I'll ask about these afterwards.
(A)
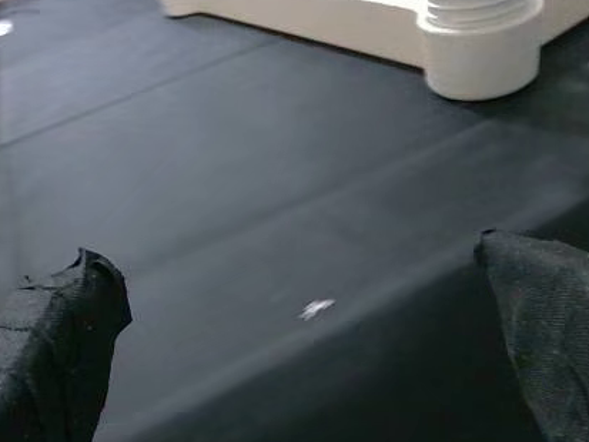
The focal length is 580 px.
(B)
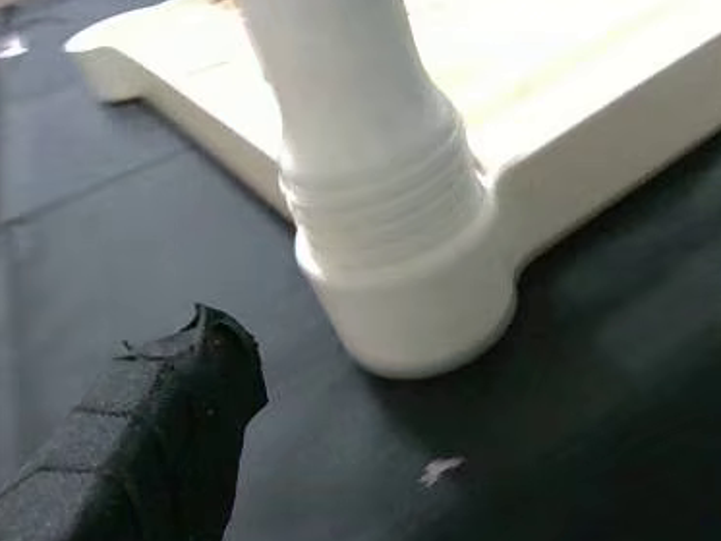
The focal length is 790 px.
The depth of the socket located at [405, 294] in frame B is 180 mm.
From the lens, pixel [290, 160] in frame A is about 265 mm away.
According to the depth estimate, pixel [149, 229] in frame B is 327 mm from the camera.
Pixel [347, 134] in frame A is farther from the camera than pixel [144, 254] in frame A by 40 mm.
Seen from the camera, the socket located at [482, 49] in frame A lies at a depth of 247 mm.
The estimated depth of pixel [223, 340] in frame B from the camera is 93 mm.
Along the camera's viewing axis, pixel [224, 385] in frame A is 173 mm out.
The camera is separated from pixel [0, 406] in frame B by 258 mm.
